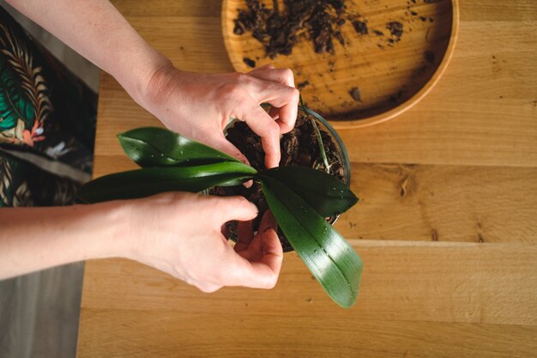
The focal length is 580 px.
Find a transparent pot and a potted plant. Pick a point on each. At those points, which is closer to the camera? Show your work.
Transparent pot: at (334, 154), depth ≈ 53.3 cm
Potted plant: at (276, 185), depth ≈ 46.9 cm
Compare the depths: 46.9 < 53.3
Answer: potted plant
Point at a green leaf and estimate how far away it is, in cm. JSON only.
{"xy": [165, 181], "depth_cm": 44.7}
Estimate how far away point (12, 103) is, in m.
0.60
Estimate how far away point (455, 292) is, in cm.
60.2
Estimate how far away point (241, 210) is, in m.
0.46
